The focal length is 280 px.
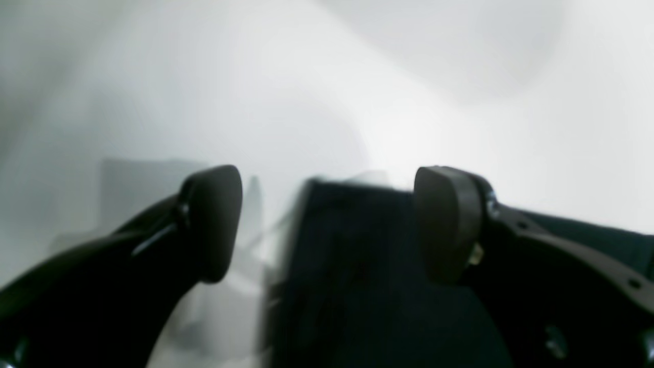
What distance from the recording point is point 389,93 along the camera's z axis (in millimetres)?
159

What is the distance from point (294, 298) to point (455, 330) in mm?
100

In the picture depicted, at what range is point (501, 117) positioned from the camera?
0.167 m

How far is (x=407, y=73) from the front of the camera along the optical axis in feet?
0.524

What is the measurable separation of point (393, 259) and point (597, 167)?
0.472ft

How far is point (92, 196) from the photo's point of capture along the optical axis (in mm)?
144

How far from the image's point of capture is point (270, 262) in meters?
0.156

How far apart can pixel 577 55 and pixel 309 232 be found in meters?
0.197

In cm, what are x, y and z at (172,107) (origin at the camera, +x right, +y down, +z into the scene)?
(-8.5, -4.2, 14.7)

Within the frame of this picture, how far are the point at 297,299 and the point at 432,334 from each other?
0.084 m

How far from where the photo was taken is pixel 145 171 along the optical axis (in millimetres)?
145

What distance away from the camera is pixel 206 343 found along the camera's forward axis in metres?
0.157

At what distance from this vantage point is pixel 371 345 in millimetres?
163

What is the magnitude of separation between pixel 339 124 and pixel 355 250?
7.2 cm

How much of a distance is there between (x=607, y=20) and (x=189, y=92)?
0.256m

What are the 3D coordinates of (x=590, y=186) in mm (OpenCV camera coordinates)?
(164, 0, 174)

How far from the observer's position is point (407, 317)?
0.164m

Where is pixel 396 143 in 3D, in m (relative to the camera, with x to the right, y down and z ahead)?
(0.037, -0.025, 0.161)
